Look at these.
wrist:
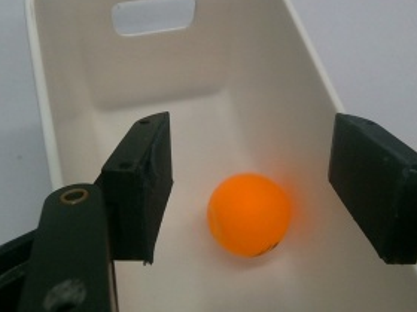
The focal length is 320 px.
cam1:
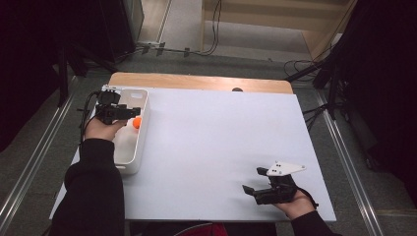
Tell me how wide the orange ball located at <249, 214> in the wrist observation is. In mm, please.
approx. 45 mm
